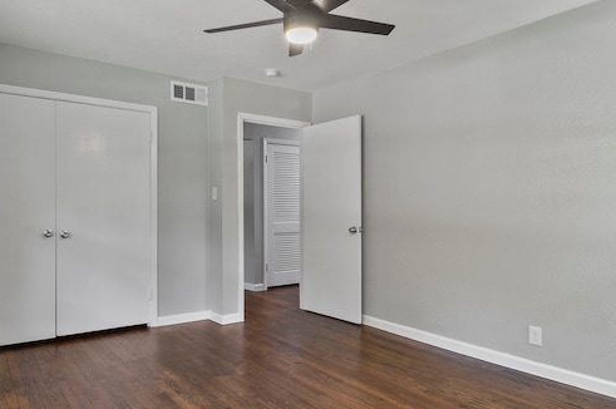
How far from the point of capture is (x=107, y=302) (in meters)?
3.89

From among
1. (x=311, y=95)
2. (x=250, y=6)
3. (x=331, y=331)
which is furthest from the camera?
(x=311, y=95)

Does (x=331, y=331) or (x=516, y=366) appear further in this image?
(x=331, y=331)

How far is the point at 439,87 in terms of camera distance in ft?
12.6

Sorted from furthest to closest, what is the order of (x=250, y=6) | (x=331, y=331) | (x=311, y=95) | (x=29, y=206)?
1. (x=311, y=95)
2. (x=331, y=331)
3. (x=29, y=206)
4. (x=250, y=6)

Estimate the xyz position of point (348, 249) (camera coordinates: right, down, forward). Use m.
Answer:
(0.39, 0.45, 4.44)

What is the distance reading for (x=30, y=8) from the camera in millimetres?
2814

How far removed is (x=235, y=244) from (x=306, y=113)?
5.60 ft

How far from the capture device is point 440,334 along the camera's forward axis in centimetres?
373

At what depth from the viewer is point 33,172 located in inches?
138

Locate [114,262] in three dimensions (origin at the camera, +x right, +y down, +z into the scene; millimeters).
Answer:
(-1772, 533, 3926)

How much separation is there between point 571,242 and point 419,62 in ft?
6.28

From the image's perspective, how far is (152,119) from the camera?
418 centimetres

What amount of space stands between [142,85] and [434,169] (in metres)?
2.76

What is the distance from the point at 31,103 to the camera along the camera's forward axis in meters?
3.53

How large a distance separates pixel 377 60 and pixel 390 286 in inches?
79.7

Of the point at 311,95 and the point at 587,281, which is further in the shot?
the point at 311,95

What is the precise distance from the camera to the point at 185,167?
4.41 metres

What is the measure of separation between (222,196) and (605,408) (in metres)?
3.30

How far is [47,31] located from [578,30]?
366 cm

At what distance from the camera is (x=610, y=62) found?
292 centimetres

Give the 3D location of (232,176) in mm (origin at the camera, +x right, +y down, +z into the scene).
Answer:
(-758, -279, 4397)
